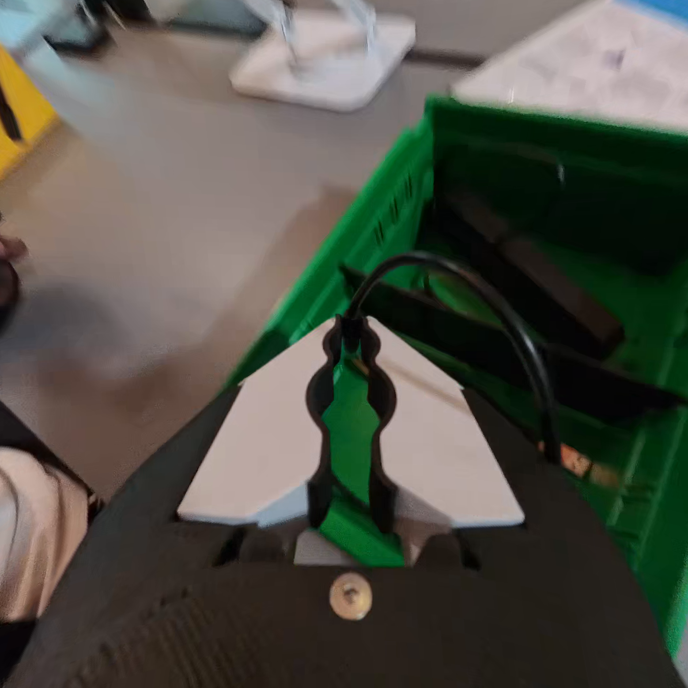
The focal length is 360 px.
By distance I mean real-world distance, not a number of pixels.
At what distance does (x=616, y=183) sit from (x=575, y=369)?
140 mm

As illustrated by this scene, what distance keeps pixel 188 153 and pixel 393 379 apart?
501 millimetres

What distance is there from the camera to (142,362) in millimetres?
348

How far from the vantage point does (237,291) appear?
0.36m

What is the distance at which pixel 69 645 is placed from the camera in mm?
49

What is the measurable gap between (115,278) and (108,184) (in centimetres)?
16.7

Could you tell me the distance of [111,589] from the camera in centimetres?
5.4

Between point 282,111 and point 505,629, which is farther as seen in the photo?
point 282,111

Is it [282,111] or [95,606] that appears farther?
[282,111]

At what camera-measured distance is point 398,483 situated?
6.9 centimetres

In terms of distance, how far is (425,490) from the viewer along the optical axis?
0.07m

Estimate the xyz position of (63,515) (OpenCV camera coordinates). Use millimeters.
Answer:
(-276, 169, 356)

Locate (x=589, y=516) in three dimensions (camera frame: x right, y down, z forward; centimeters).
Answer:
(4.5, 3.1, 6.3)

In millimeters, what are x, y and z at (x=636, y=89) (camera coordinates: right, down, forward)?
(287, -248, 344)

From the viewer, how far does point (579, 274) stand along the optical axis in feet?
0.92

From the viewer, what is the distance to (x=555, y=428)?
84 millimetres

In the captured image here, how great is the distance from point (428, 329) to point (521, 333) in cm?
16.9

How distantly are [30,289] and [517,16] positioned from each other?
670 millimetres

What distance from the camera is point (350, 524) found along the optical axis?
20.1 centimetres

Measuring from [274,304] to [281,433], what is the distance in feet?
0.89
